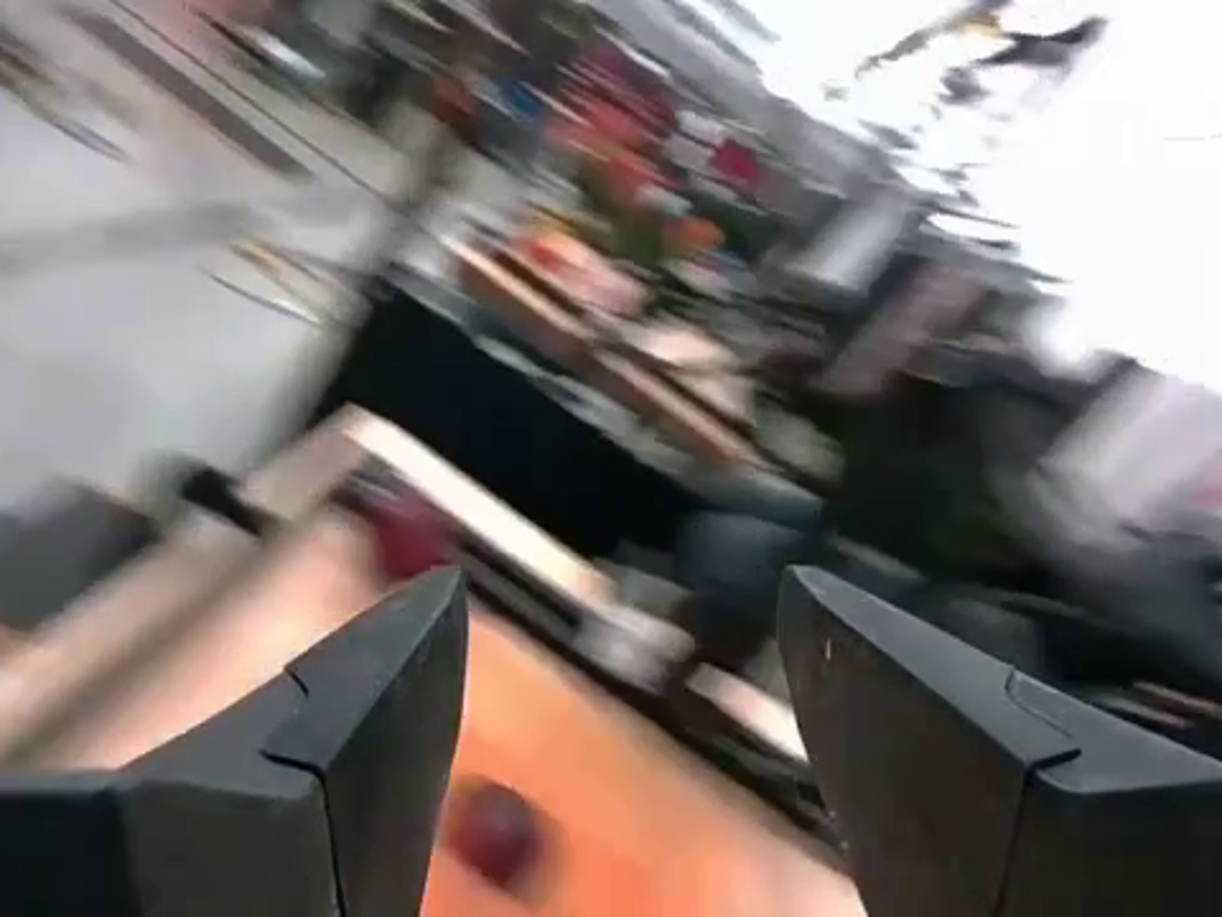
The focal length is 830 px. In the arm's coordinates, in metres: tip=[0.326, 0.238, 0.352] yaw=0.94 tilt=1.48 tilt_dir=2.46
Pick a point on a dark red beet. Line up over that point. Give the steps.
Dark red beet: at (492, 831)
Where the gripper would land: below the image
Gap right in the image ≈ 0.129 m
Gap up in the image ≈ 0.248 m
Image right, in the arm's axes = (cos(yaw), sin(yaw)) = (cos(0.94), sin(0.94)) = (0.590, 0.808)
Image up, in the arm's axes = (-sin(yaw), cos(yaw)) = (-0.808, 0.590)
Move = gap right × image right + gap up × image up = 0.129 × (0.590, 0.808) + 0.248 × (-0.808, 0.590) = (-0.124, 0.251) m
Goal = tip + move = (0.326, 0.238) + (-0.124, 0.251) = (0.202, 0.489) m
Length of the move = √((-0.124)² + 0.251²) = 0.280 m
Lined up before moving (within 0.02 m)? 0.280 ≥ 0.02, so no
